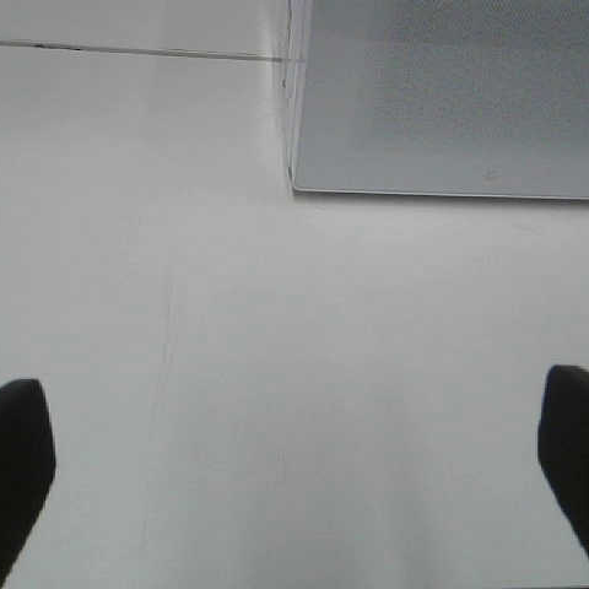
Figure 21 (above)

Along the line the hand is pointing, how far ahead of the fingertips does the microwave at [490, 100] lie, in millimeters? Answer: 391
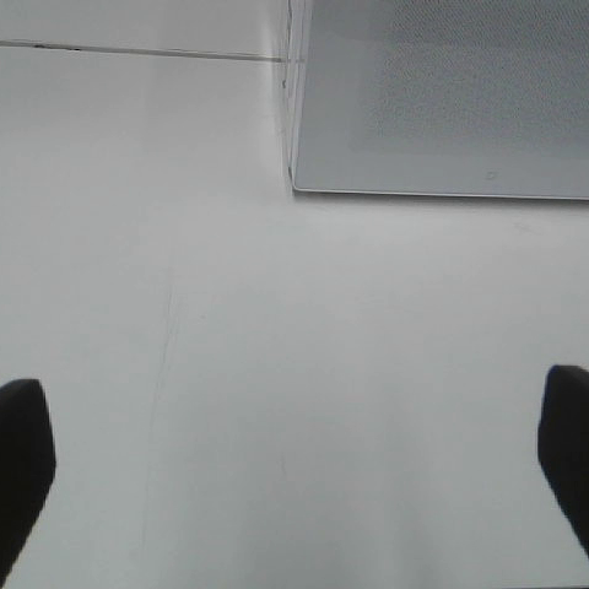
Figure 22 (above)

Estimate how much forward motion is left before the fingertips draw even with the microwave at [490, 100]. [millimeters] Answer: 391
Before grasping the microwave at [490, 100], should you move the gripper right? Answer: yes
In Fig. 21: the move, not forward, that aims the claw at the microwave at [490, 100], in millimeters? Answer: right by 153 and up by 26
